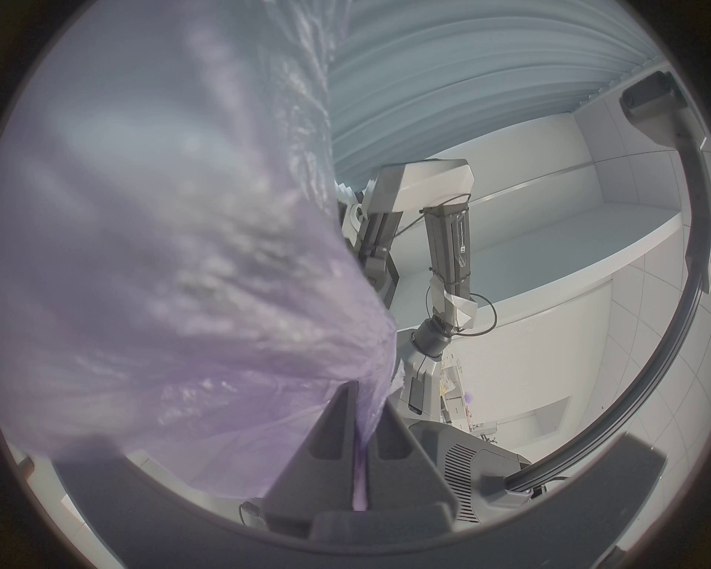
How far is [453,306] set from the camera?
1.164 ft

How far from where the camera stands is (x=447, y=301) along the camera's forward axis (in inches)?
13.89

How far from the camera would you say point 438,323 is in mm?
421
